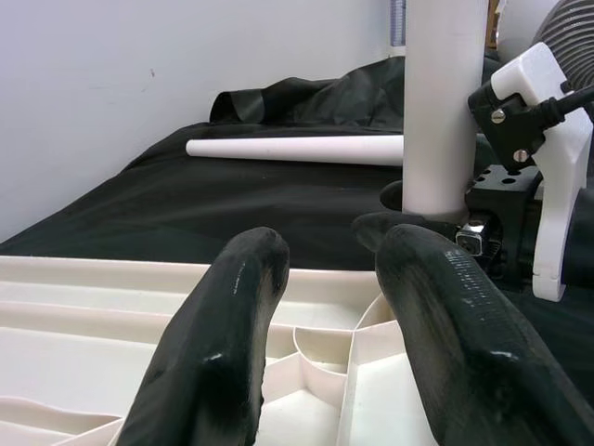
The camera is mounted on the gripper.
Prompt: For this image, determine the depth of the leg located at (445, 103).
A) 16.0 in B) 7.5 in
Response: B)

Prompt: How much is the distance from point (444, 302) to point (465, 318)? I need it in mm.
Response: 5 mm.

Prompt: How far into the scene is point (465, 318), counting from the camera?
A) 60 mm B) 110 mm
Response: A)

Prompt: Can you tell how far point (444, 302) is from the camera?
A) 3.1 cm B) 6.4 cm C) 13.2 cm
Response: B)

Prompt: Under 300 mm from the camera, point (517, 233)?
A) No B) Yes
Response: B)

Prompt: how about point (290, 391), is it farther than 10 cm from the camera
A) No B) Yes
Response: B)

